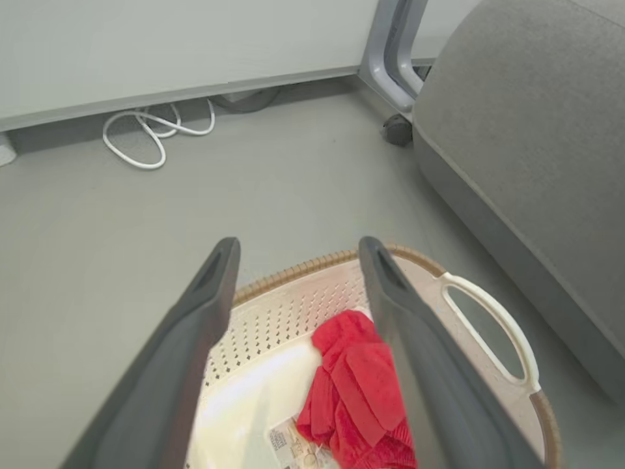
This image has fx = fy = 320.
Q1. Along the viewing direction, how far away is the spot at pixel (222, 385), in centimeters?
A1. Around 34.2 centimeters.

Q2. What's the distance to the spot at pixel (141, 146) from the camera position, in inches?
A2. Estimated at 21.3 inches.

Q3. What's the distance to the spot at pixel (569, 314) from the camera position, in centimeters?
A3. Approximately 36.3 centimeters.

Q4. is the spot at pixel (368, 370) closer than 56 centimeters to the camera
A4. Yes.

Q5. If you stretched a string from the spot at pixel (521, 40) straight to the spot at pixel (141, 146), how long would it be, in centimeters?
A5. It's about 56.9 centimeters.

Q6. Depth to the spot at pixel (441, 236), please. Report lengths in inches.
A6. 21.0 inches.

